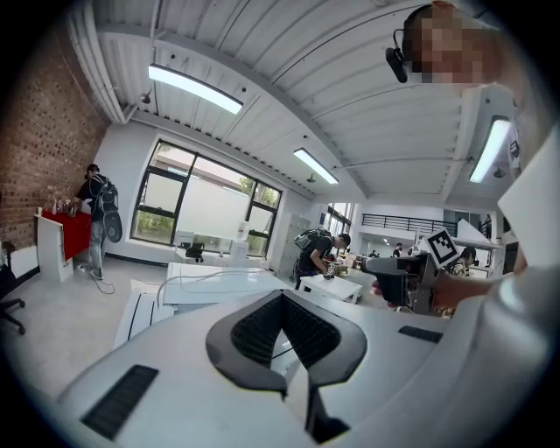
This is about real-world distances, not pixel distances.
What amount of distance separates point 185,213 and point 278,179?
8.407ft

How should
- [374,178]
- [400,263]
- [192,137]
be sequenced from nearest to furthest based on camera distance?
[400,263] → [192,137] → [374,178]

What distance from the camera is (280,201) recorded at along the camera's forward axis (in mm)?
4215

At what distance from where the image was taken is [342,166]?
2.235m

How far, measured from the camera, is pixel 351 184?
312.2 centimetres

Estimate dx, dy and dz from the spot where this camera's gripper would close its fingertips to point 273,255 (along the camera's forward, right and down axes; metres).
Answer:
(3.795, -0.170, 0.844)

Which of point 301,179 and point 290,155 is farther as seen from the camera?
point 301,179

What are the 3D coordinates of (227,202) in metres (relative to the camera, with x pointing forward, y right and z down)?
(3.289, -1.324, -0.616)

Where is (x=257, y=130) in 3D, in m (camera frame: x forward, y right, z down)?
(2.081, -0.383, -1.734)

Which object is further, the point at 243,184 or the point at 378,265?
the point at 243,184

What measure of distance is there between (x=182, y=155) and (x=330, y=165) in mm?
3384

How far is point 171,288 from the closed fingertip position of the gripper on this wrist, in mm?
355

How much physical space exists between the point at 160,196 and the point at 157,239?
96.0 centimetres

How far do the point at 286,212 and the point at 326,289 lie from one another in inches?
117.05

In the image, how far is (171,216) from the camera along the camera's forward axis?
249.9 centimetres

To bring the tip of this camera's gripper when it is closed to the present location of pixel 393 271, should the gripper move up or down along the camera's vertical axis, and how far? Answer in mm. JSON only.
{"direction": "down", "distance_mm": 25}

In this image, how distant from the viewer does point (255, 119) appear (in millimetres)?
1797

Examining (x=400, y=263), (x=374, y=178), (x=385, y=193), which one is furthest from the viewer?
(x=385, y=193)

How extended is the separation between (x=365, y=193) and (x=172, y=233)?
4.844 metres

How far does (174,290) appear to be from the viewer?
0.898ft

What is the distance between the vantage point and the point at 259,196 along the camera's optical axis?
381.6cm

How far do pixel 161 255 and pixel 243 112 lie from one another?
10.216 ft

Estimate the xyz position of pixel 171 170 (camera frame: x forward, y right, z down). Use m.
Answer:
(2.359, -2.420, -1.262)

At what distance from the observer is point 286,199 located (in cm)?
405.1

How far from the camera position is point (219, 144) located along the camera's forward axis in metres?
2.570

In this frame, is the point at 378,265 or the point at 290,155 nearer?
the point at 378,265

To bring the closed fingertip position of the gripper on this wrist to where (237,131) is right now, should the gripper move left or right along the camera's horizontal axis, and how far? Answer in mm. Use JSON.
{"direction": "left", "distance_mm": 804}
